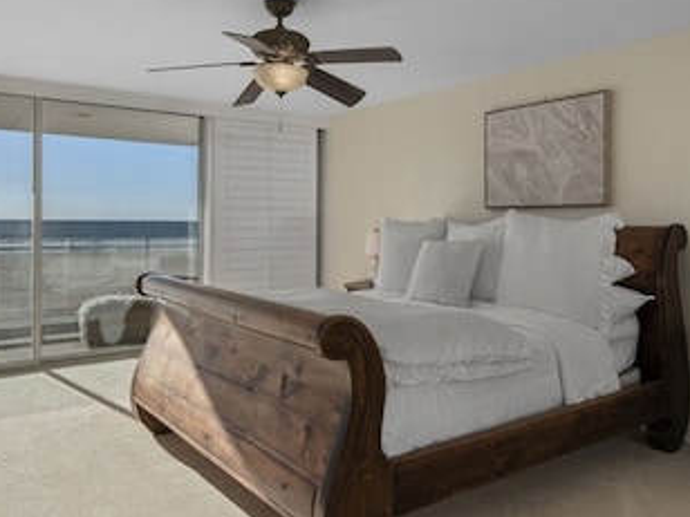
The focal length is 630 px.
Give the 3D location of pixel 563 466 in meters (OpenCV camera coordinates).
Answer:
(1.13, 1.05, 3.35)

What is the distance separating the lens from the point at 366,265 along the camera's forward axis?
6199mm

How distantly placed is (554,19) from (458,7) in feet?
1.91

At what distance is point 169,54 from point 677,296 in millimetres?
3448

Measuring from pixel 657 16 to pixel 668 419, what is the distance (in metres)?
2.19

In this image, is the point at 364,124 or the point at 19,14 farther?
the point at 364,124

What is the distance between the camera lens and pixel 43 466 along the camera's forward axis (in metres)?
3.31

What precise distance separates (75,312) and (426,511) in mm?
3848

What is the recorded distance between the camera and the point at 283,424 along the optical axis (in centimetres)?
252

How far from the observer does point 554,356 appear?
3.05m

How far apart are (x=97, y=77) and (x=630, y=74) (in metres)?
3.86

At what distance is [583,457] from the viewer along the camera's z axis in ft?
11.4

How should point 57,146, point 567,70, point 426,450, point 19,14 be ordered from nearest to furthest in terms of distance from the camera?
point 426,450 → point 19,14 → point 567,70 → point 57,146

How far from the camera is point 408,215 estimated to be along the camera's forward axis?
5563 millimetres

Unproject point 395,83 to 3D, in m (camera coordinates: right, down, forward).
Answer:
(0.41, -1.41, 4.93)

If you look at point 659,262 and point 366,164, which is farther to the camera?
point 366,164

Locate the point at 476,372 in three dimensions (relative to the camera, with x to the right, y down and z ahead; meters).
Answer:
(0.55, 0.46, 2.69)

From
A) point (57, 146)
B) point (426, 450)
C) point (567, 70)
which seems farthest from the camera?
point (57, 146)

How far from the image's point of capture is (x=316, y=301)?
3.37 metres

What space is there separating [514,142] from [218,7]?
2.32 m

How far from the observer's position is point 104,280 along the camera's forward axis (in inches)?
224

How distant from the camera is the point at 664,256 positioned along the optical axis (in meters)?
3.43

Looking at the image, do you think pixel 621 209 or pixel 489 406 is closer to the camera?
pixel 489 406
